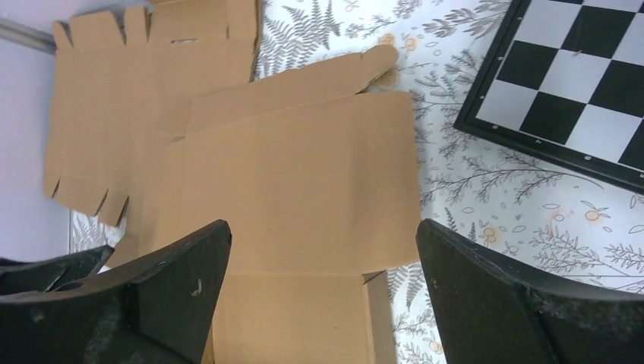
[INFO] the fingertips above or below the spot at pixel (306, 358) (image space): above
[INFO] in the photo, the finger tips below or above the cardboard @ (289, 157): below
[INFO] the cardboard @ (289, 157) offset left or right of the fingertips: left by 3.7 cm
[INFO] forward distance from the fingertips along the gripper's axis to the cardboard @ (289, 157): 16.8 cm
